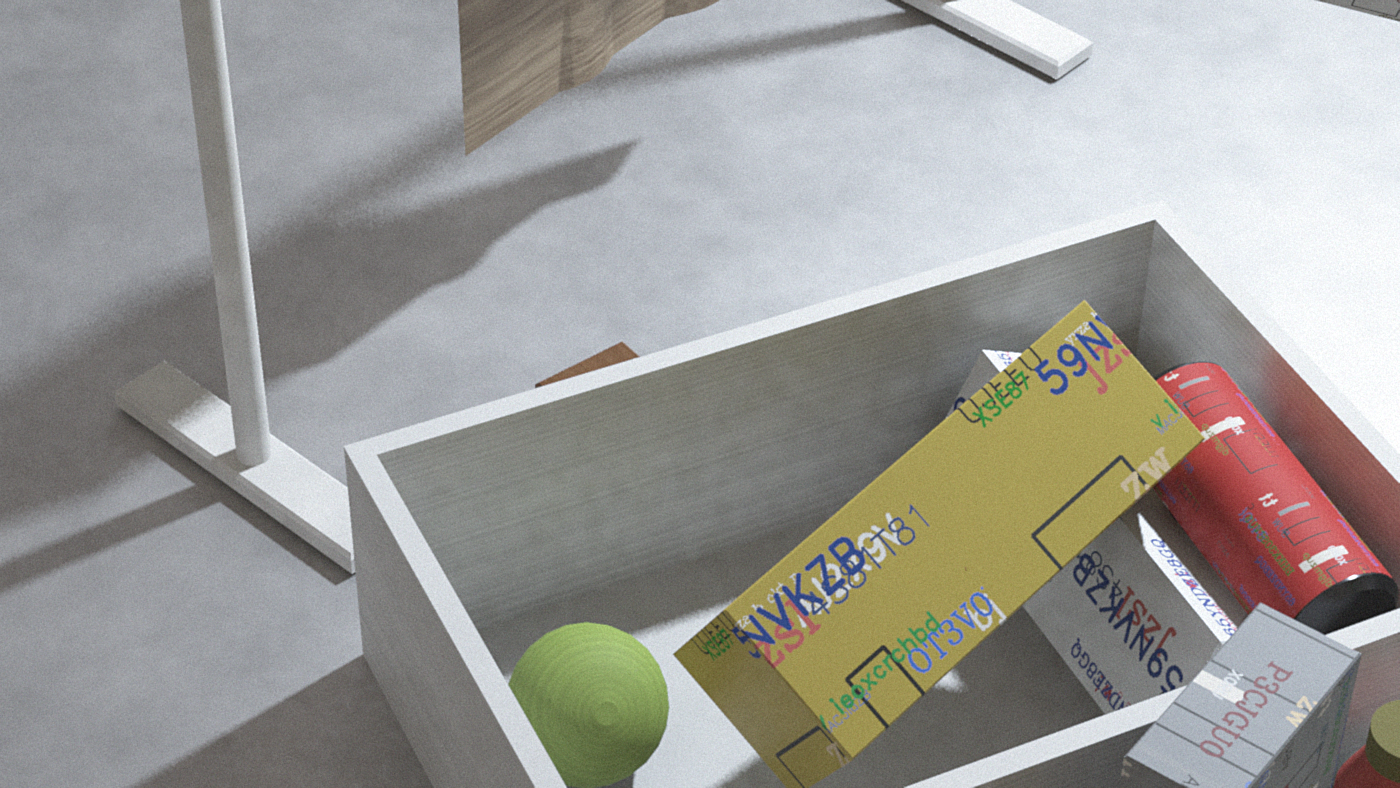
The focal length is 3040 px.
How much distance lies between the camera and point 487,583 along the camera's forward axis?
1279 millimetres

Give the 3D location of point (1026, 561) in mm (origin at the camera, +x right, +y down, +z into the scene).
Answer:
(123, 63, 1147)

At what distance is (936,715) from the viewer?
1.261 metres

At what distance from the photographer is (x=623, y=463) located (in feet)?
4.166

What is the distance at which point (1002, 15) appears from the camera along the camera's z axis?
1.623 metres

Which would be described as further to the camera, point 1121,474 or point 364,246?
point 364,246

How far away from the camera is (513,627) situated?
1296 millimetres

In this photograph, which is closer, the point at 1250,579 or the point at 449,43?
the point at 1250,579

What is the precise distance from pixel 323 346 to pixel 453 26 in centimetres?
26.6

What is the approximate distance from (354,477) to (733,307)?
0.305m

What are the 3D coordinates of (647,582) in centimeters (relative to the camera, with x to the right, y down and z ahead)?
(-2.3, 8.2, 131.7)

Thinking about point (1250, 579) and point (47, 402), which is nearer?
point (1250, 579)

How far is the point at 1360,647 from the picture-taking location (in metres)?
1.133

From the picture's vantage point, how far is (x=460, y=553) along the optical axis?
1.261m

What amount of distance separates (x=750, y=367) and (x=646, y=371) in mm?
49

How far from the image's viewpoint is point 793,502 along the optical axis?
1.333 metres

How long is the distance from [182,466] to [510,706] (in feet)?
1.064
